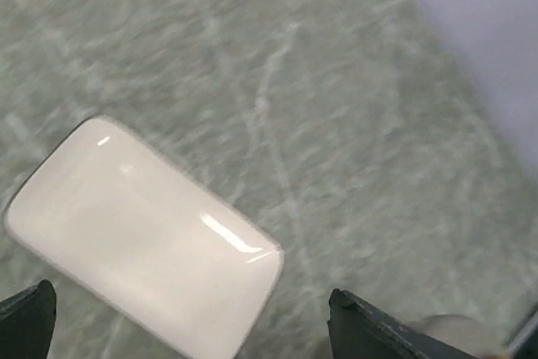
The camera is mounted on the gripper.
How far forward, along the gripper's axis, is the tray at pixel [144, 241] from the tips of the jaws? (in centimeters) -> 22cm
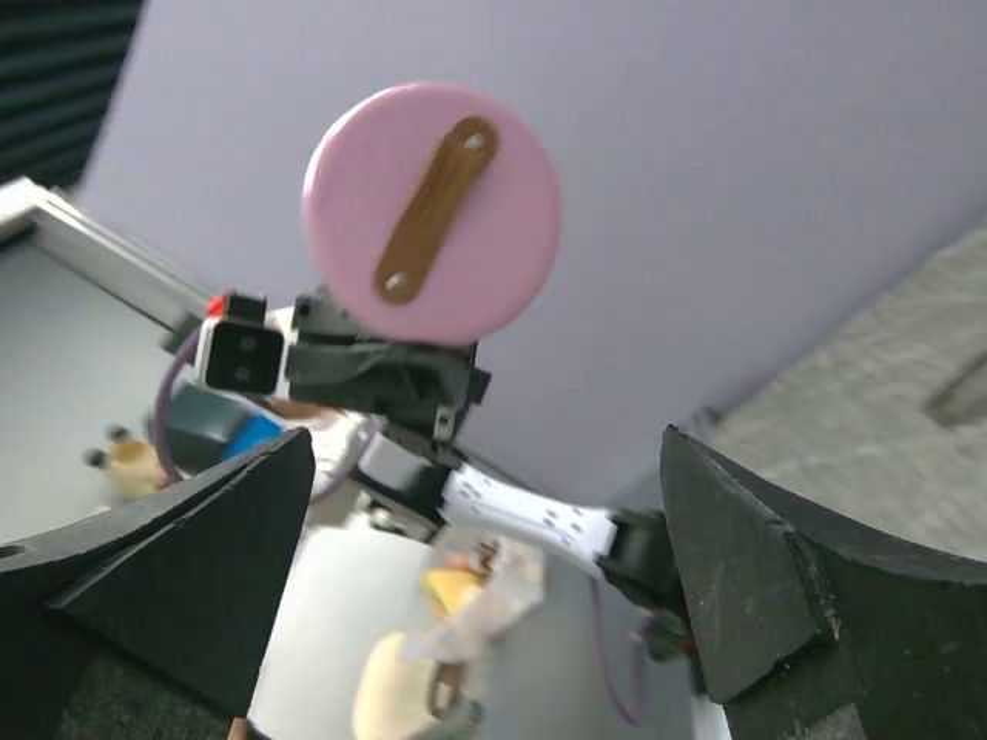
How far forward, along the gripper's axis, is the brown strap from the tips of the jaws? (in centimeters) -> 12cm
